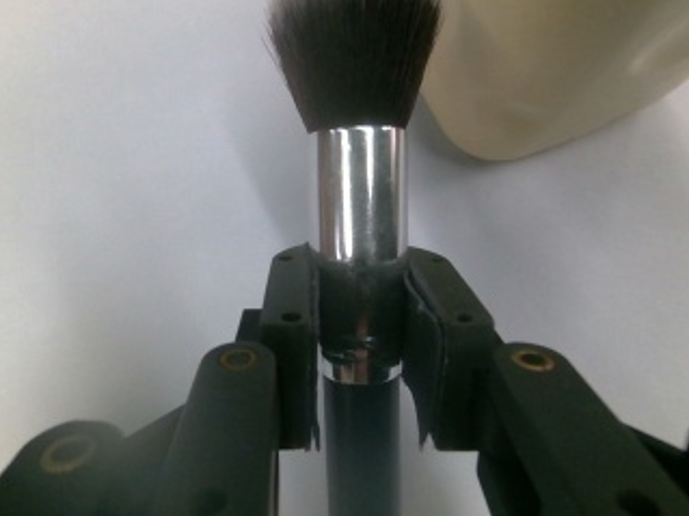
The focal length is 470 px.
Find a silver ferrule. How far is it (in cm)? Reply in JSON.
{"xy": [361, 186], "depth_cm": 8.2}
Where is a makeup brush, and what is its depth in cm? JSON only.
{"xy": [350, 42], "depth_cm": 7.9}
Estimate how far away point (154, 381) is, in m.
0.149
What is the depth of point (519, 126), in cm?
12.9
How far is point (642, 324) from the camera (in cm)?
14.4
